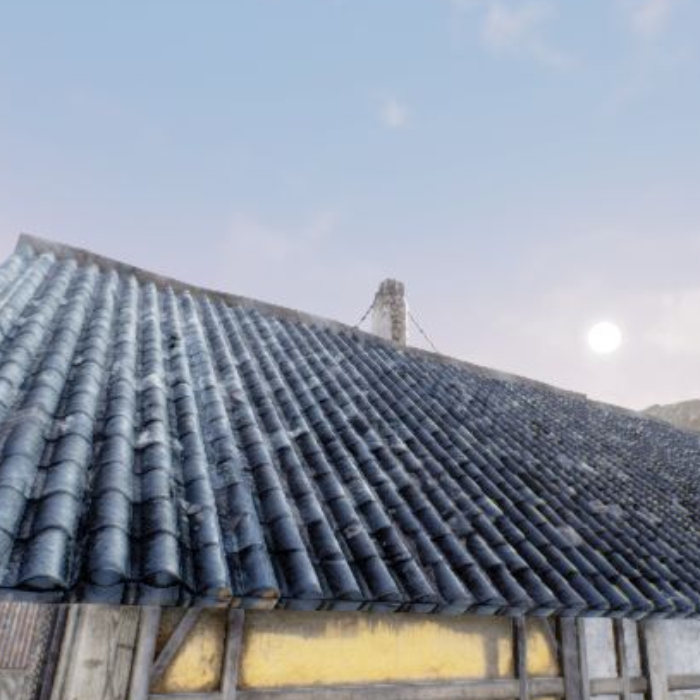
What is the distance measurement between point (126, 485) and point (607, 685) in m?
3.25

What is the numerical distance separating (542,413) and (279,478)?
469 centimetres

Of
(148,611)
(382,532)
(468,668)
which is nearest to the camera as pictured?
(148,611)

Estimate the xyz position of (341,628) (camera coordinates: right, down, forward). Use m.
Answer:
(-0.04, 1.45, 2.75)

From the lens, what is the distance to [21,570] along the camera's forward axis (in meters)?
1.75

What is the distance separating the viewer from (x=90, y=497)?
7.39 feet

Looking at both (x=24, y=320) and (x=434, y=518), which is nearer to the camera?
(x=434, y=518)

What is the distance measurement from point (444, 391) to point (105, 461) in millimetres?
3980

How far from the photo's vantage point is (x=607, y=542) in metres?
3.60

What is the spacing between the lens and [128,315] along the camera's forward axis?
4.51 meters

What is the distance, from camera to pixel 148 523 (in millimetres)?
2177

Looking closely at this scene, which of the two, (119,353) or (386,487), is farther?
(119,353)

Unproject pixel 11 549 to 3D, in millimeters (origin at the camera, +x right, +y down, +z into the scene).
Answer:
(-1142, 684, 1850)

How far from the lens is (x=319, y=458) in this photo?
323 cm

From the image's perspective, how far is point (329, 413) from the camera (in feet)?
13.5

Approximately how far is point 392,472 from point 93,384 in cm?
184

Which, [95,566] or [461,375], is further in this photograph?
[461,375]

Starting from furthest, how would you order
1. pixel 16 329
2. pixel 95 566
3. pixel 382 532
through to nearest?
pixel 16 329, pixel 382 532, pixel 95 566

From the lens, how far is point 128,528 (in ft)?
6.96

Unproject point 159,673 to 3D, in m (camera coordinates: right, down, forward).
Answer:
(-0.83, 1.42, 2.32)

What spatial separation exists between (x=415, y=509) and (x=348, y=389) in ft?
6.00

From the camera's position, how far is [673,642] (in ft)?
12.5

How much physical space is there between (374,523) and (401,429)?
1509 mm
